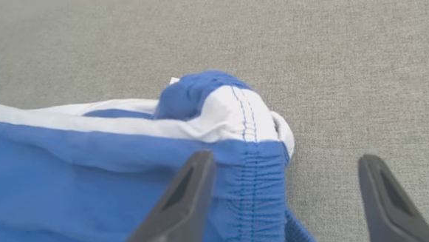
The elastic waistband @ <262, 211> and point <394, 239>: which is further from the camera? Answer: The elastic waistband @ <262, 211>.
For this image, determine the depth of point <317, 132>. (in mm) Answer: Maybe 200 mm.
Range to point <192, 60>? (in mm) Answer: The depth is 274 mm.
Could you estimate how far point <245, 234> is from the camera? (in mm) Answer: I'd say 123 mm.
Camera-to-point <8, 197> range? (in mm) Answer: Roughly 237 mm.
What's the distance from my viewpoint to point <49, 56>? (in mm) Answer: Its depth is about 350 mm.
Could you estimate how far point <303, 197> is from the camera? (in mm) Answer: Its depth is about 182 mm.
